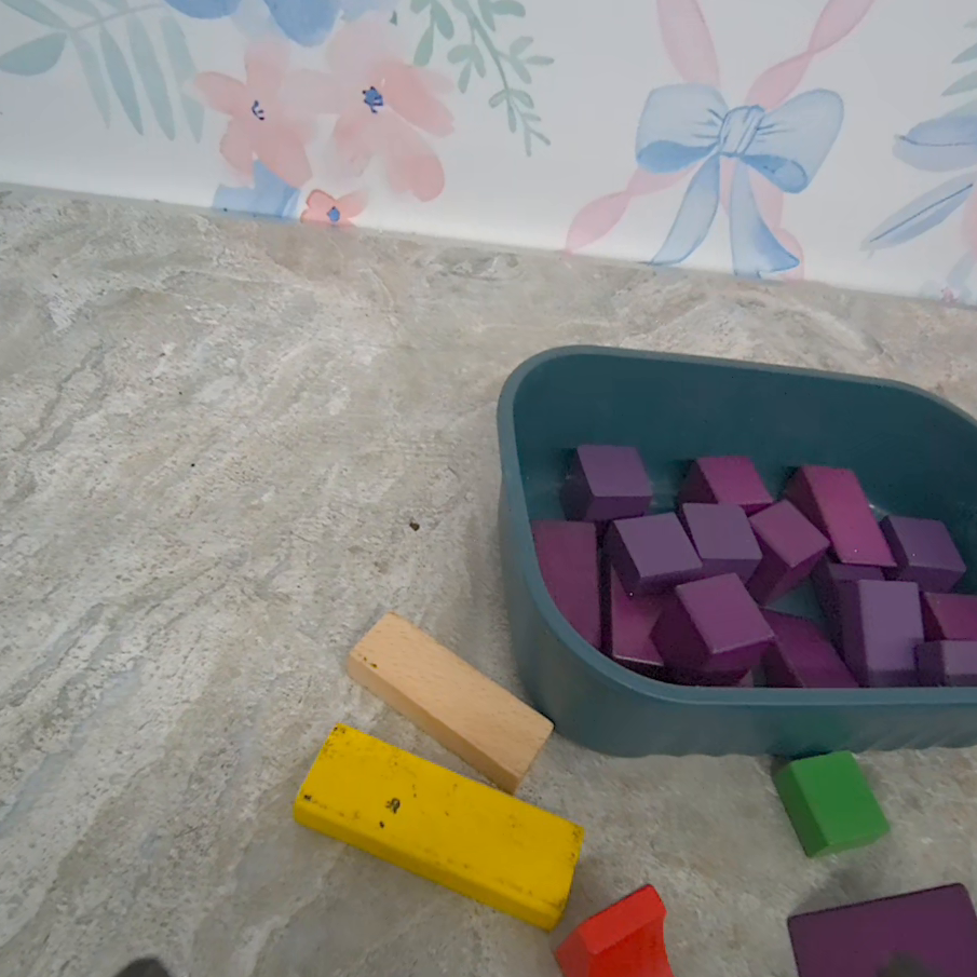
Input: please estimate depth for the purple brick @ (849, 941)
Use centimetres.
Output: Approximately 23.3 cm.
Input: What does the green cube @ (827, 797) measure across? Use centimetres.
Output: Approximately 3.2 cm.
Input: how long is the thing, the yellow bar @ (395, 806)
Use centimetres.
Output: Approximately 8.8 cm.
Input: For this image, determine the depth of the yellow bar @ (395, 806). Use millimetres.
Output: Approximately 230 mm.
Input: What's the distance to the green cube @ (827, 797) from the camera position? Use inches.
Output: Approximately 10.5 in.
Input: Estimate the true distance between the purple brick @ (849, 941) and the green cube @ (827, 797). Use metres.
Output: Approximately 0.048 m.
